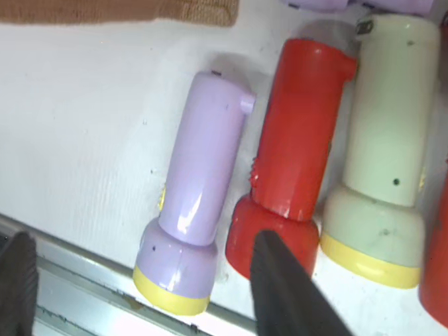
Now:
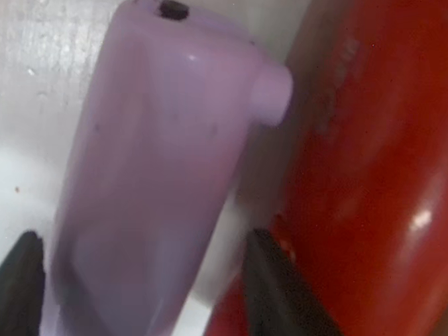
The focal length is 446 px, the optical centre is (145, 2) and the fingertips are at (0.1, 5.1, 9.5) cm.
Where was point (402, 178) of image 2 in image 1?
[284, 132]
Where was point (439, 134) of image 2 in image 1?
[294, 113]
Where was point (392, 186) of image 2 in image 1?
[281, 136]
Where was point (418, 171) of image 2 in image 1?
[289, 128]
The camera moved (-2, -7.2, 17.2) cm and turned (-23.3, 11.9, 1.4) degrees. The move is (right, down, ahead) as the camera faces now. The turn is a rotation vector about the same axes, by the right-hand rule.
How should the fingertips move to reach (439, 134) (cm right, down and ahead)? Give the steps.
Match in image 1: (294, 113)
Lens distortion: small
Without the rotation = (294, 113) rotated by (23.3, -11.9, -1.4) degrees = (194, -75)
Disparity in x = 194 - 439 = -245 px
Pixels from centre = 194 - 145 = 49 px
Depth = (focal length × move right - pixels from centre × move ahead) / disparity = (446 × (-2) - 49 × 17.2) / (-245) = (-892 - 842.8) / (-245) = -1734.8 / (-245) = 7.1 cm
Right of the camera = (x - centre x) × depth / focal length = (439 - 145) × 7.1 / 446 = 4.7 cm
Down from the camera = (y - centre y) × depth / focal length = (134 - 2) × 7.1 / 446 = 2.1 cm
From the fingertips = (right, down, depth) - fingertips = (4.7, 2.1, 7.1) - (0.1, 5.1, 9.5) = (4.6, -3.0, -2.4) cm
If I closed now, would that point be between the fingertips? no
